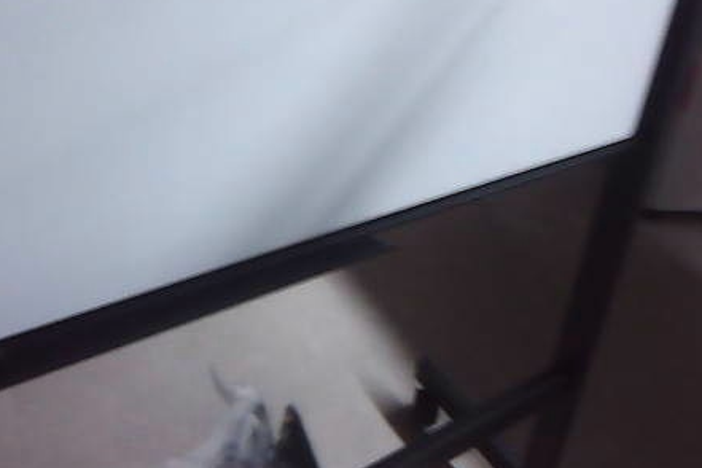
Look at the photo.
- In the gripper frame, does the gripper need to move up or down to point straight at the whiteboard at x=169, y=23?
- down
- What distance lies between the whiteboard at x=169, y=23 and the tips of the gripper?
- roughly 35 cm
